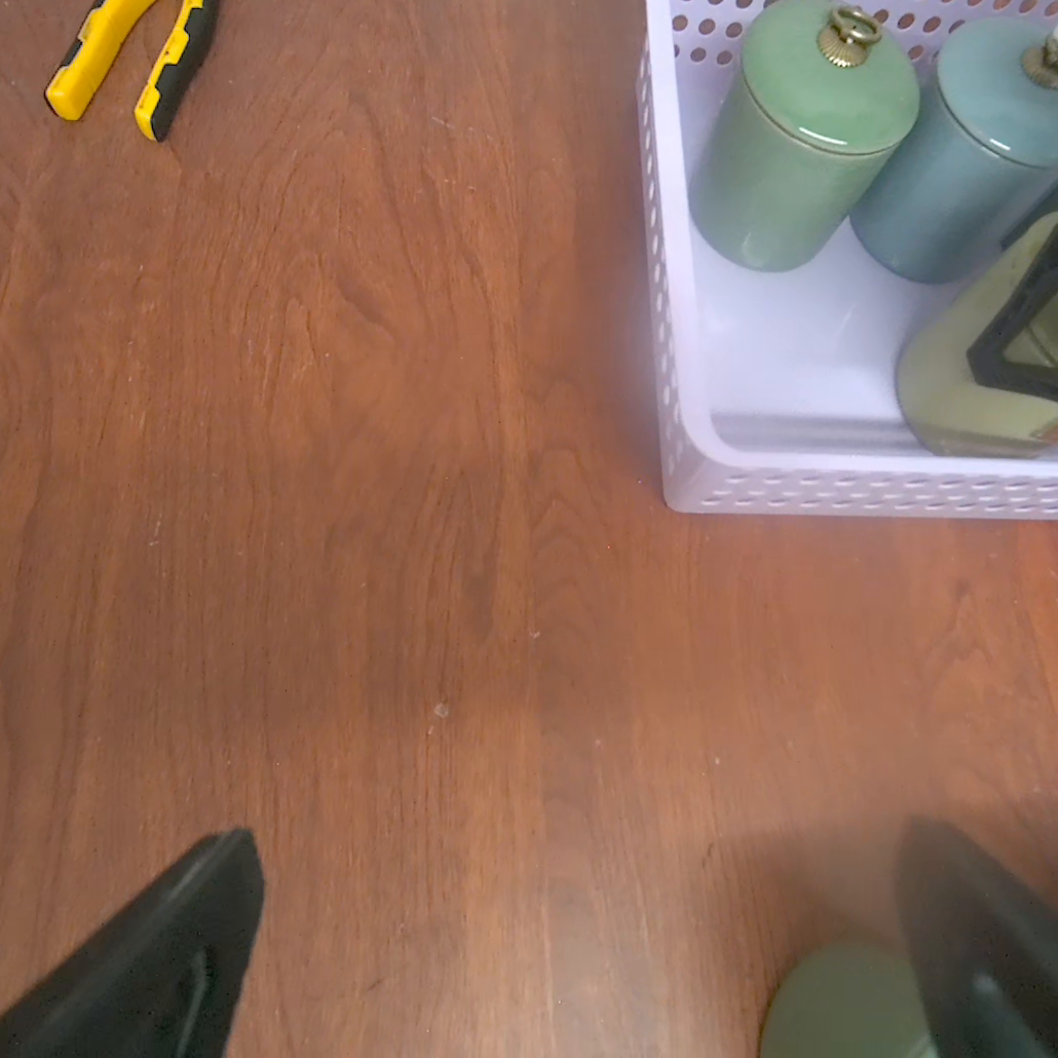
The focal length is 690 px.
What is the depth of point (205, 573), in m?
0.269
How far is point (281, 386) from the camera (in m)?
0.299
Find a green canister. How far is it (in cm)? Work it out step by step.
Location: (821, 105)
Edge pixels: (730, 88), (867, 186)
Size in the image = sqrt((867 - 730)^2 + (186 - 88)^2) = 168 px
True size: about 7.2 cm
Depth = focal length * true size / size in the image = 690 * 7.2 / 168 = 29.6 cm
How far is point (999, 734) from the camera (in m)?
0.297
